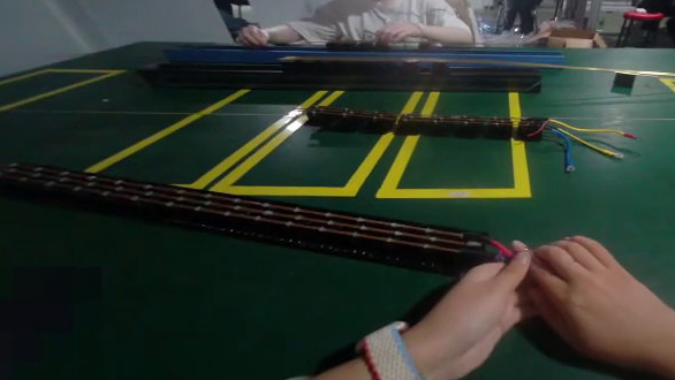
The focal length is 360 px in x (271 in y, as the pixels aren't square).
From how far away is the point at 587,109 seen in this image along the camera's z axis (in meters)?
0.569

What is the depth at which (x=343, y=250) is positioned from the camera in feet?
1.441

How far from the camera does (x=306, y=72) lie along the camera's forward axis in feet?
2.744

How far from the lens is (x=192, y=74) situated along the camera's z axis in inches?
35.32

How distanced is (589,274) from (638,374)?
0.291 ft

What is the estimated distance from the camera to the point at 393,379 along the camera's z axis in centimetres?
26.7

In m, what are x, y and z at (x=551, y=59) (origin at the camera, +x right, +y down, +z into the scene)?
(0.495, -0.422, 0.739)

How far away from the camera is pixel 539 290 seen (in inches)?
11.52

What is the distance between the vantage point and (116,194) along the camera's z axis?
0.579 metres

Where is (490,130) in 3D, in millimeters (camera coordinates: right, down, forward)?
(236, -121, 561)

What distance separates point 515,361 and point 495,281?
0.086 meters

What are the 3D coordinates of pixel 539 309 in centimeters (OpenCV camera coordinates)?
(15.8, 13.4, 29.2)

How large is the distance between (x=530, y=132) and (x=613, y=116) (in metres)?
0.200

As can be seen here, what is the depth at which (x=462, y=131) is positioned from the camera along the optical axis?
58.1 centimetres

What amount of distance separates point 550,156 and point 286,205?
355 mm

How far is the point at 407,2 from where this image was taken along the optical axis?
1.089 m
